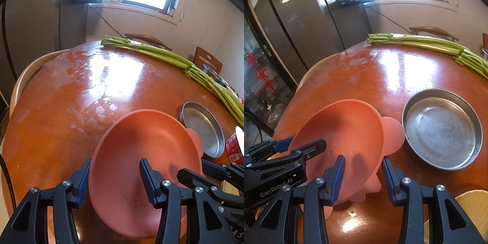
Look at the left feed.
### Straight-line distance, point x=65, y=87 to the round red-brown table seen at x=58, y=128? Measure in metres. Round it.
It's about 0.10 m.

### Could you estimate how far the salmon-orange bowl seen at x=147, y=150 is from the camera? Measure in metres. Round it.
I'd estimate 0.15 m.

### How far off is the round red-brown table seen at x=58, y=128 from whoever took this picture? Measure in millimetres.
The round red-brown table seen at x=58, y=128 sits about 153 mm away.

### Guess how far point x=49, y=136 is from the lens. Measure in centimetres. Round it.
Estimated at 14 cm.

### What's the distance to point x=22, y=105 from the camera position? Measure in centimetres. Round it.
Around 16 cm.

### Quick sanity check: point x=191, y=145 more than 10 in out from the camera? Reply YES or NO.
NO.

